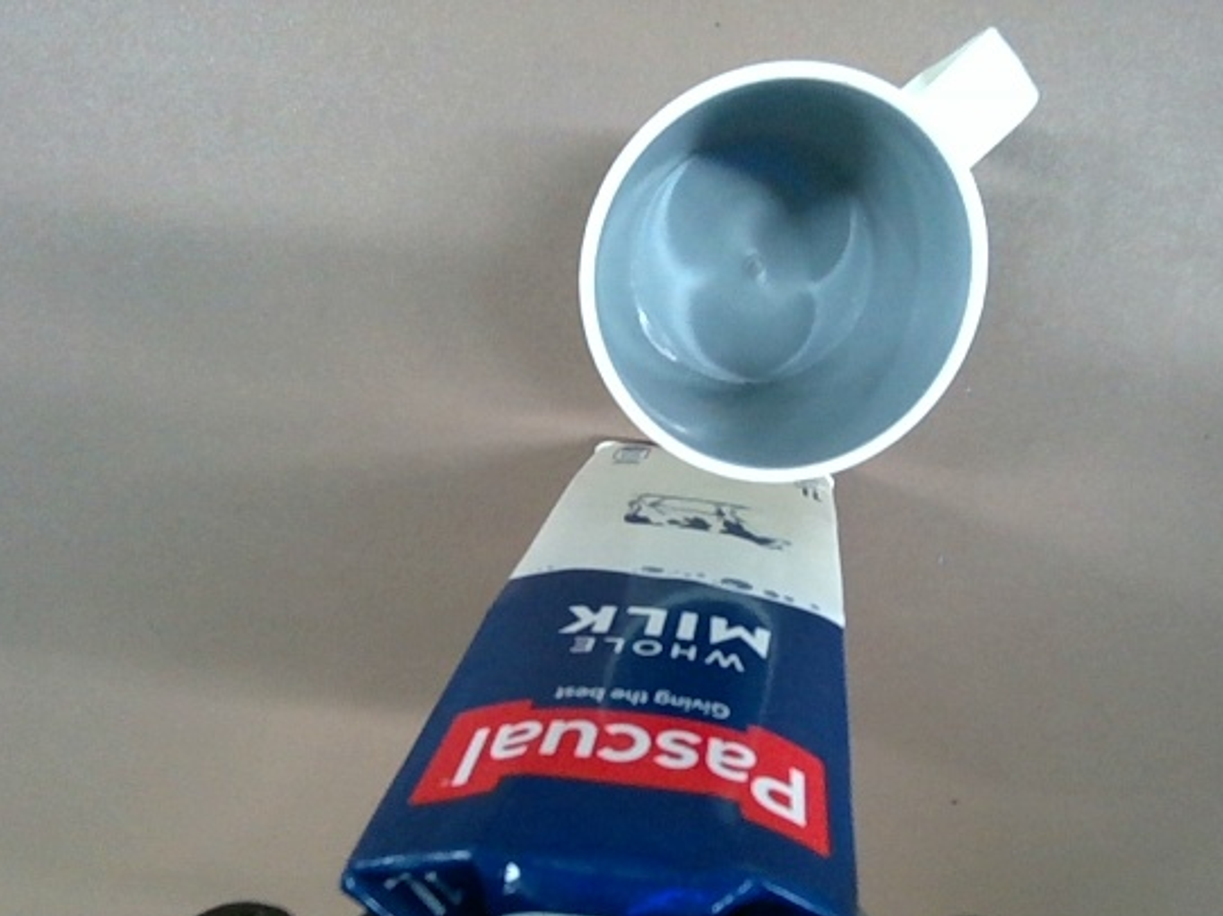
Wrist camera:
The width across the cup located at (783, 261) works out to 75 millimeters.
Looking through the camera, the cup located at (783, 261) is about 257 millimeters away.
